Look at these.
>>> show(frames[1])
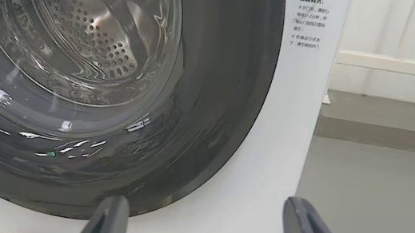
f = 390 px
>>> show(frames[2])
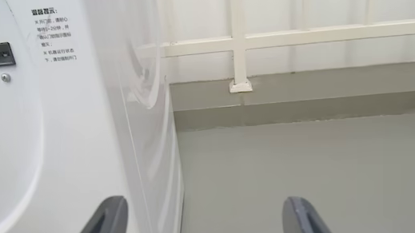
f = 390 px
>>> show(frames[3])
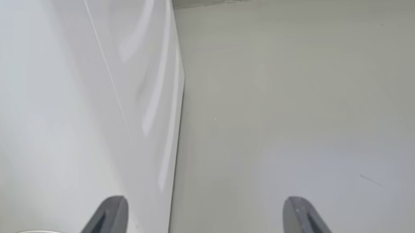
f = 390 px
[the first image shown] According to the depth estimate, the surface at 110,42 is 46.0 cm from the camera.
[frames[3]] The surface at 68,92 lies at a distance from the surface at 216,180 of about 33.1 cm.
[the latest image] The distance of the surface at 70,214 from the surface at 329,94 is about 47.4 cm.
